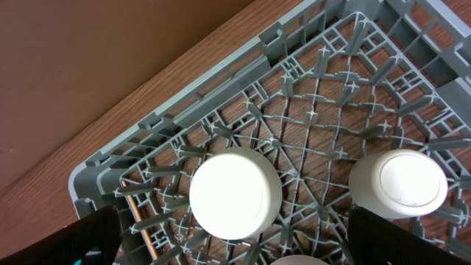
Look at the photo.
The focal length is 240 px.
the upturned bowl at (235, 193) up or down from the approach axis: Down
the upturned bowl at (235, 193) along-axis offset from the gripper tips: 14.6 cm
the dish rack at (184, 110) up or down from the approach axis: Down
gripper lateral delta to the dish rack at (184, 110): Left by 7.2 cm
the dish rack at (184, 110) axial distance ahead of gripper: 25.1 cm
